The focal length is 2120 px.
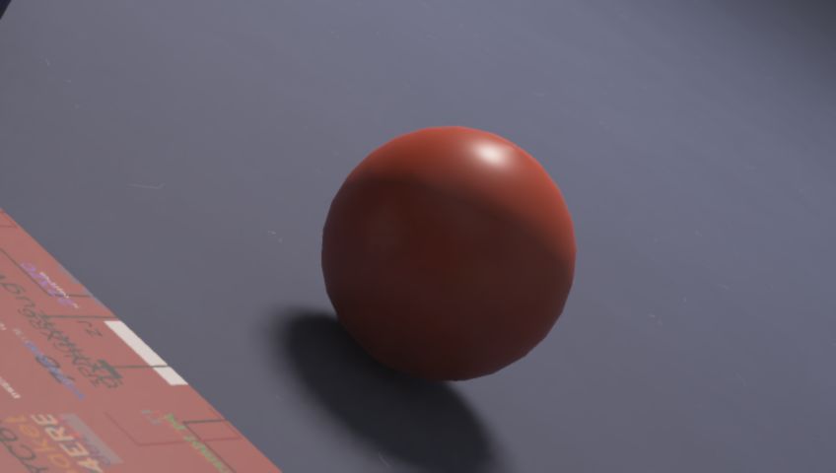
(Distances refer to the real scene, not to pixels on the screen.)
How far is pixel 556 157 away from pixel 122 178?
308 mm

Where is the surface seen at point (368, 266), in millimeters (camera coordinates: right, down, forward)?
(-11, 6, 450)

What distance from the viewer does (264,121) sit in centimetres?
59.6

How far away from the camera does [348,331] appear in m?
0.467

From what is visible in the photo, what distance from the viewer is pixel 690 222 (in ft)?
2.630

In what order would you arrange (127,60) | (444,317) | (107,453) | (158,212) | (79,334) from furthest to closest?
(127,60) → (158,212) → (444,317) → (79,334) → (107,453)

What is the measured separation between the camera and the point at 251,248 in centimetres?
49.4

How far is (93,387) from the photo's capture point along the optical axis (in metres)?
0.307

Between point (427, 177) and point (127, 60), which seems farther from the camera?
point (127, 60)

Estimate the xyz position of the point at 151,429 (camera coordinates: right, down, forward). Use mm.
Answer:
(-39, 28, 306)

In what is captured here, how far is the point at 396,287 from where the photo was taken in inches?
17.60

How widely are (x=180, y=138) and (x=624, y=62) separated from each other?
546mm

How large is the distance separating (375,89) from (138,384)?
0.396 m

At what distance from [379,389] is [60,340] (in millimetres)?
152

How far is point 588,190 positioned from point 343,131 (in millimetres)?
143

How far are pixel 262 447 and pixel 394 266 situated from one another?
6.4 cm

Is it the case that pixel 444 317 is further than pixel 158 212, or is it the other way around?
pixel 158 212

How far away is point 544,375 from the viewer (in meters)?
0.533

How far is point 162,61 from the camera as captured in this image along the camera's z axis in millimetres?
591

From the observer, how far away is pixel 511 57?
0.895 meters

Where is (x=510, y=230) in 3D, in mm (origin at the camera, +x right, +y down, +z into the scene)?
(19, -1, 447)

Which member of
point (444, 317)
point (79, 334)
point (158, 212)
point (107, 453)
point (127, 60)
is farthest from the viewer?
point (127, 60)
